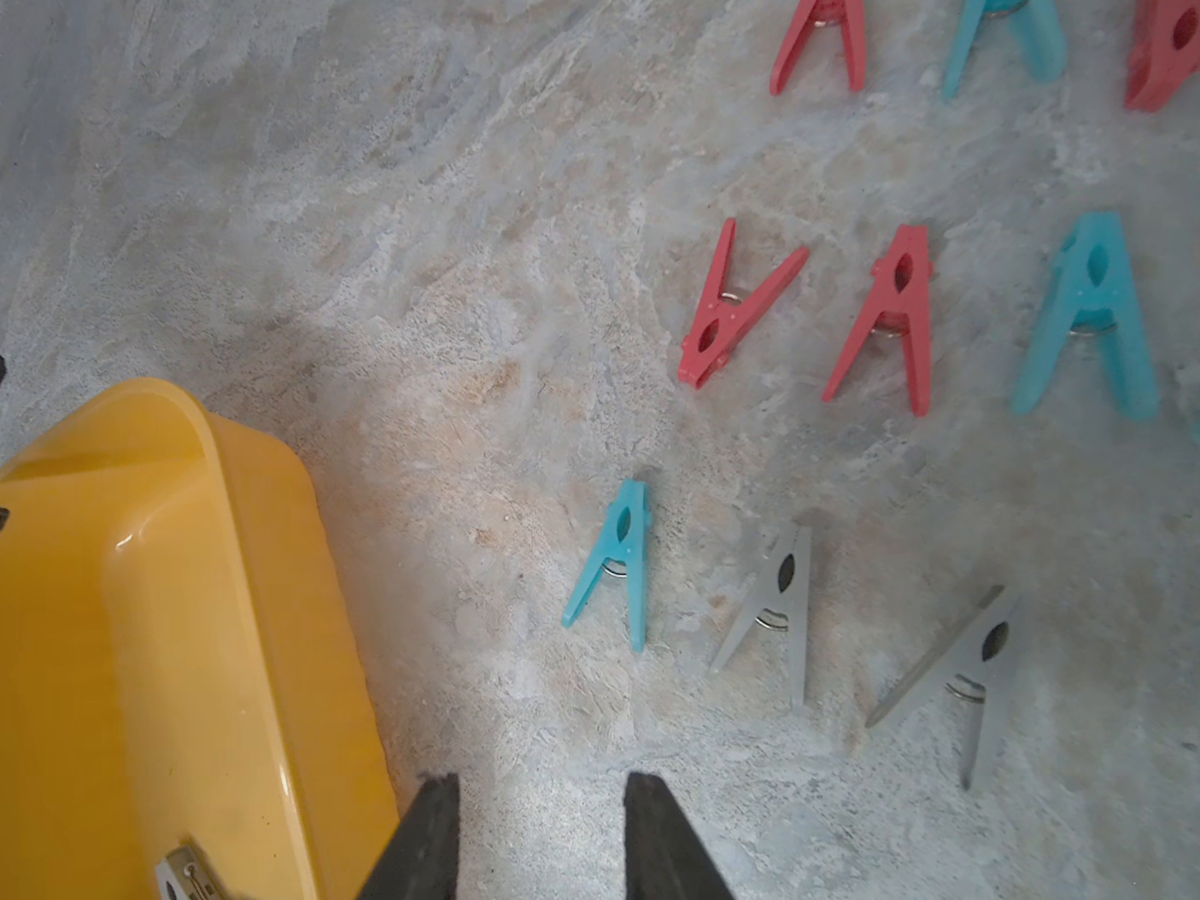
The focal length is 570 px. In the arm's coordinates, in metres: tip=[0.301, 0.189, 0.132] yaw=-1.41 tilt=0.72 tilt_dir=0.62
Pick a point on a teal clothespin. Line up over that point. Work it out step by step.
Teal clothespin: pixel (1091, 304)
Where the gripper would land: (665, 681)
Offset right in the picture ≈ 0.124 m
Offset up in the picture ≈ 0.105 m
Picture right, in the arm's axes = (cos(yaw), sin(yaw)) = (cos(-1.41), sin(-1.41)) = (0.160, -0.987)
Picture up, in the arm's axes = (-sin(yaw), cos(yaw)) = (0.987, 0.160)
Move = offset right × picture right + offset up × picture up = 0.124 × (0.160, -0.987) + 0.105 × (0.987, 0.160) = (0.123, -0.106) m
Goal = tip + move = (0.301, 0.189) + (0.123, -0.106) = (0.424, 0.083) m
Distance to move = √(0.123² + (-0.106)²) = 0.162 m
Lined up before the move (within 0.02 m)? 0.162 ≥ 0.02, so no
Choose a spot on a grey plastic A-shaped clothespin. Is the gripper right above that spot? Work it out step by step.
Grey plastic A-shaped clothespin: pixel (967, 663)
Where the gripper would land: (665, 681)
Offset right in the picture ≈ 0.087 m
Offset up in the picture ≈ 0.012 m
Picture right, in the arm's axes = (cos(yaw), sin(yaw)) = (cos(-1.41), sin(-1.41)) = (0.160, -0.987)
Picture up, in the arm's axes = (-sin(yaw), cos(yaw)) = (0.987, 0.160)
Move = offset right × picture right + offset up × picture up = 0.087 × (0.160, -0.987) + 0.012 × (0.987, 0.160) = (0.026, -0.084) m
Goal = tip + move = (0.301, 0.189) + (0.026, -0.084) = (0.327, 0.105) m
Distance to move = √(0.026² + (-0.084)²) = 0.088 m
Lined up (within 0.02 m)? 0.088 ≥ 0.02, so no
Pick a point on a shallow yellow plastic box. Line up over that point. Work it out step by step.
Shallow yellow plastic box: pixel (163, 710)
Where the gripper would land: (665, 681)
Offset right in the picture ≈ -0.243 m
Offset up in the picture ≈ -0.028 m
Picture right, in the arm's axes = (cos(yaw), sin(yaw)) = (cos(-1.41), sin(-1.41)) = (0.160, -0.987)
Picture up, in the arm's axes = (-sin(yaw), cos(yaw)) = (0.987, 0.160)
Move = offset right × picture right + offset up × picture up = -0.243 × (0.160, -0.987) + (-0.028) × (0.987, 0.160) = (-0.067, 0.235) m
Goal = tip + move = (0.301, 0.189) + (-0.067, 0.235) = (0.234, 0.424) m
Distance to move = √((-0.067)² + 0.235²) = 0.244 m
Lined up before the move (within 0.02 m)? 0.244 ≥ 0.02, so no
